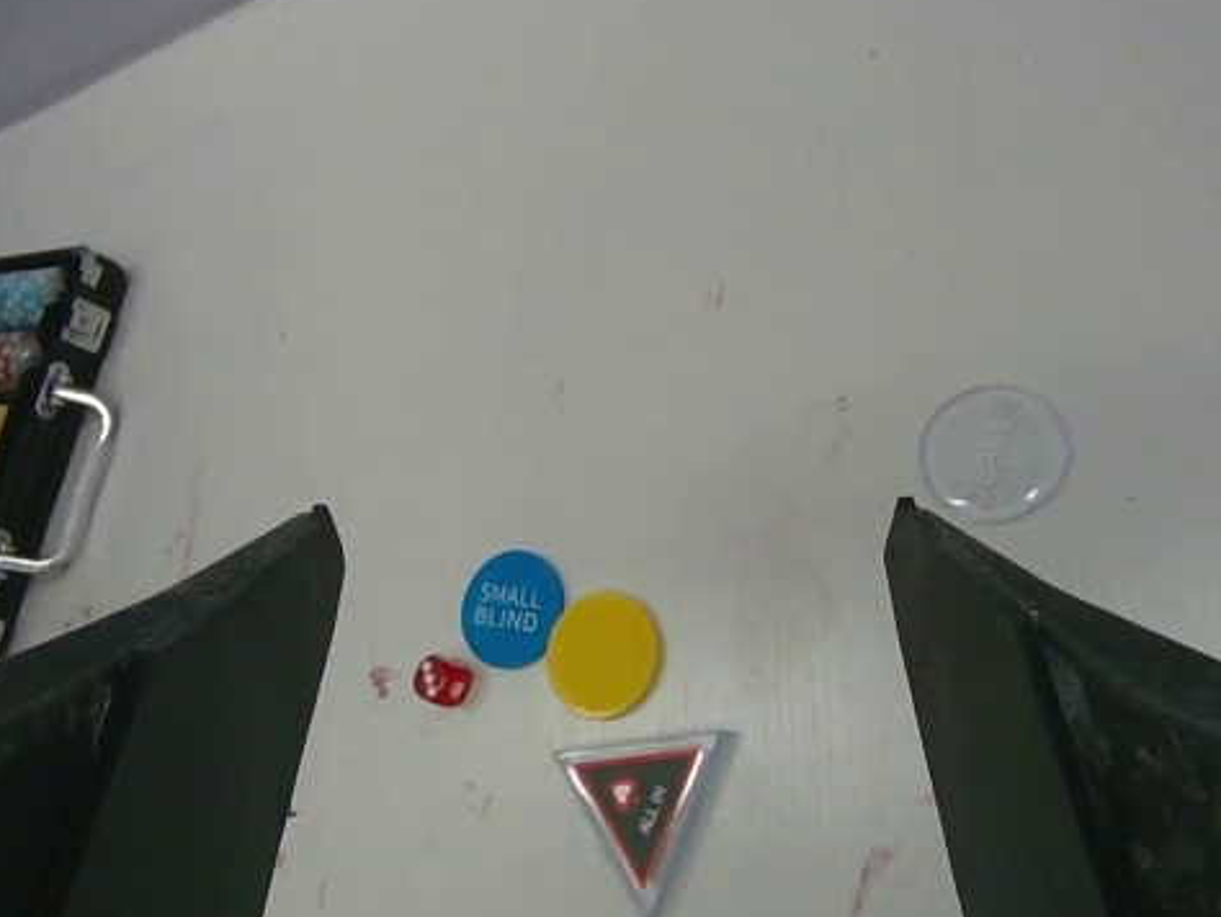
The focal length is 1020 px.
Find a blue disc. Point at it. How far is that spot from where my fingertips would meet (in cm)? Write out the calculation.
Where the fingertips would meet: at (612, 533), depth ≈ 14.9 cm
Blue disc: at (519, 598), depth ≈ 42.9 cm
Forward = object depth − fingertip depth = 42.9 − 14.9 = 28.0 cm
Right of the fingertips ≈ -5.1 cm
Down from the fingertips ≈ 6.5 cm
Distance = √(forward² + right² + down²) = √(28.0² + (-5.1)² + 6.5²) = 29.2 cm
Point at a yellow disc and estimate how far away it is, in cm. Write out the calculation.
Location: (604, 663)
Edges: (604, 591), (604, 717)
Size in pixels = 717 − 591 = 126 px
Real size ≈ 4.9 cm
Depth = focal length × real size ÷ size in pixels = 1020 × 4.9 ÷ 126 = 39.7 cm
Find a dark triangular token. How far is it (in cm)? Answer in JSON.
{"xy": [637, 792], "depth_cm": 37.1}
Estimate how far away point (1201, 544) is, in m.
0.320
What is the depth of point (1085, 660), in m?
0.087
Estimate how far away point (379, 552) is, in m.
0.481
